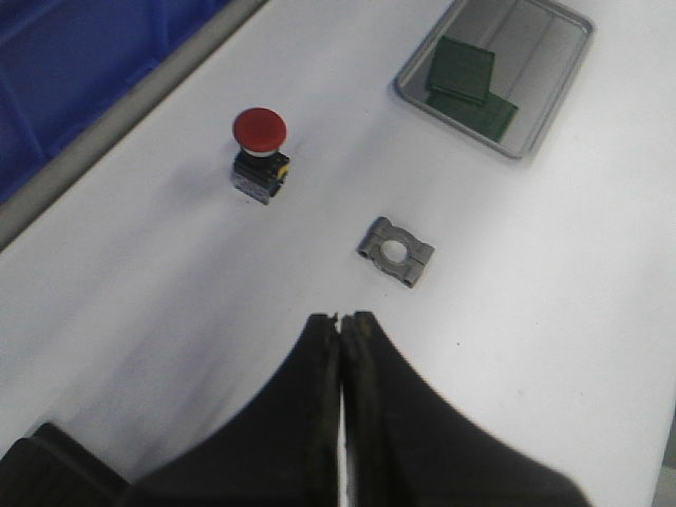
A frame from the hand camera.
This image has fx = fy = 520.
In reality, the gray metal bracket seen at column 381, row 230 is 0.051 metres wide.
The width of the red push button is 0.035 metres.
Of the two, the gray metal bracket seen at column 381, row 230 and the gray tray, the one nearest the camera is the gray metal bracket.
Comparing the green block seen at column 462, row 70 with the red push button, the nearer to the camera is the red push button.
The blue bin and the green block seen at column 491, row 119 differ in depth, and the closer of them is the blue bin.
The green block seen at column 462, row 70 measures 0.059 metres across.
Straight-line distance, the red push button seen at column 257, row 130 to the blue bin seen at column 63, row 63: 0.121 metres.
